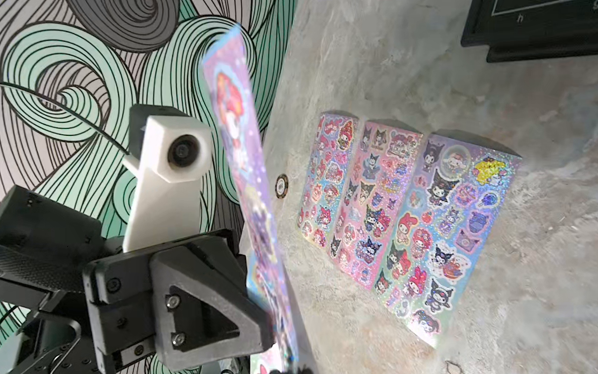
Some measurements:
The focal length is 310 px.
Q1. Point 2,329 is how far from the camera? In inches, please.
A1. 21.8

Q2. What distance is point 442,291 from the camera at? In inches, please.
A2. 10.9

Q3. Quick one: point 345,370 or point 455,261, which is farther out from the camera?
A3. point 345,370

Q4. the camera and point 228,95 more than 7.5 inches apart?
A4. Nope

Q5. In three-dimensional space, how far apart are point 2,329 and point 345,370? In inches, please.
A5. 25.6

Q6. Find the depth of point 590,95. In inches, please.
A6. 8.3

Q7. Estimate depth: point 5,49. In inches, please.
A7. 17.4

